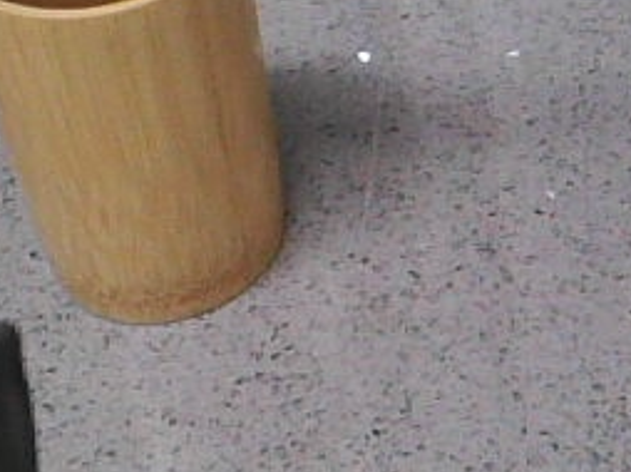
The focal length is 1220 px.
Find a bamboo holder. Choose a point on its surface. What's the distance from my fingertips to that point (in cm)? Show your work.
Where the fingertips would meet: pixel (442, 401), depth ≈ 11.7 cm
Bamboo holder: pixel (125, 98), depth ≈ 31.3 cm
Forward = object depth − fingertip depth = 31.3 − 11.7 = 19.6 cm
Right of the fingertips ≈ -7.6 cm
Down from the fingertips ≈ -2.4 cm
Straight-line distance = √(forward² + right² + down²) = √(19.6² + (-7.6)² + (-2.4)²) = 21.2 cm
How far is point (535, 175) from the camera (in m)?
0.428
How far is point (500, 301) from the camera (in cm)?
38.8
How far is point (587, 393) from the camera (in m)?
0.363
